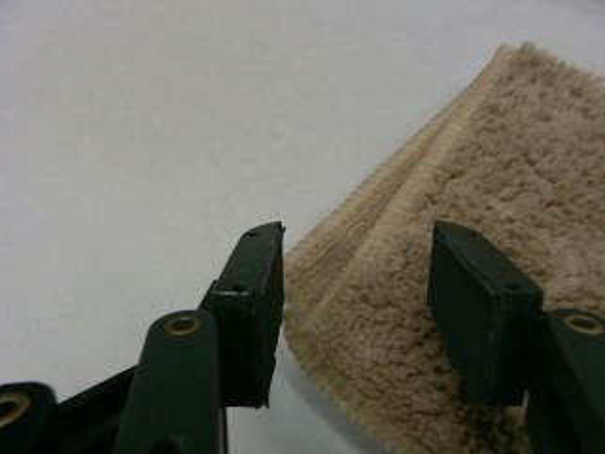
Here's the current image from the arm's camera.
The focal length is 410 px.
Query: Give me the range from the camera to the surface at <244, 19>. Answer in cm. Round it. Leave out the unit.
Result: 20
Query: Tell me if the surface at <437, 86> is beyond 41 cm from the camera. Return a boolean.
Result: false
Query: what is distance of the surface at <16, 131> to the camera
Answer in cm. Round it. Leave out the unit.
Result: 19
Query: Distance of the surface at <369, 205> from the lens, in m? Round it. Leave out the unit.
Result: 0.12
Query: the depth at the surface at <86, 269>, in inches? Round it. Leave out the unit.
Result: 6
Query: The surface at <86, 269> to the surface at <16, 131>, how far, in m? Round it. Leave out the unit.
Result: 0.09
